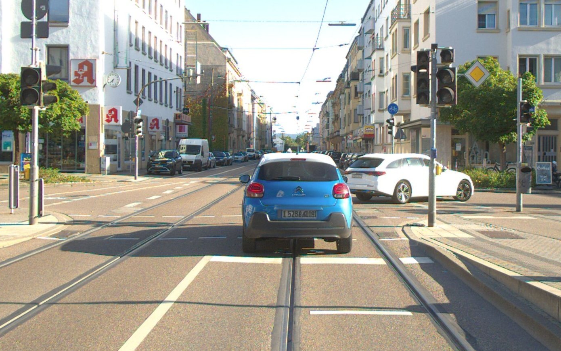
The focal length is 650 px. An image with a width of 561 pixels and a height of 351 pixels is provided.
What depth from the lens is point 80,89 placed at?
39269mm

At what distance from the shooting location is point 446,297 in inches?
279

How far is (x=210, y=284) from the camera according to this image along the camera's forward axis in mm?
7544

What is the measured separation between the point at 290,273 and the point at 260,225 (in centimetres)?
97

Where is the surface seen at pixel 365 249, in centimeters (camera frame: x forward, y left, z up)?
(1052, -138, -113)

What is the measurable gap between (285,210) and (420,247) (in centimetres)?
273

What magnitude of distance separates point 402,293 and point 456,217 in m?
8.88

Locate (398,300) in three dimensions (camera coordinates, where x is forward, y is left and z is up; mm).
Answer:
(6869, -1240, -1258)

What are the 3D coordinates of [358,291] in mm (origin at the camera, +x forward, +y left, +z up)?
(7239, -871, -1225)

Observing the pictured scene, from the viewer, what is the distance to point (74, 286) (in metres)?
7.86

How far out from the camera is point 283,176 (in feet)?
36.1

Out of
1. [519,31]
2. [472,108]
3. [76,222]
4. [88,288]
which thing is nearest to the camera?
[88,288]

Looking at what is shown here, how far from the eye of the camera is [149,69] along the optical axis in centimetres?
5178

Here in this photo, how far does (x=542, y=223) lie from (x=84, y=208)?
11782mm

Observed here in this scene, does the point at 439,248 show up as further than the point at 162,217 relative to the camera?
No

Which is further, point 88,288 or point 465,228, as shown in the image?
point 465,228

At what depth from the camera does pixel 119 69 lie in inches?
1697

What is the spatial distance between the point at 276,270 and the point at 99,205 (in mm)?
11244

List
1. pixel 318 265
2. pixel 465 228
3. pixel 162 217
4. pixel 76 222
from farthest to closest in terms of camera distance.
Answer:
1. pixel 162 217
2. pixel 76 222
3. pixel 465 228
4. pixel 318 265

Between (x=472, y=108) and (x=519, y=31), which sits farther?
(x=519, y=31)

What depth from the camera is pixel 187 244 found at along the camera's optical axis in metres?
10.9

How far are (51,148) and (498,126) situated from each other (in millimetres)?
28314

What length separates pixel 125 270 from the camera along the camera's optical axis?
8628 mm
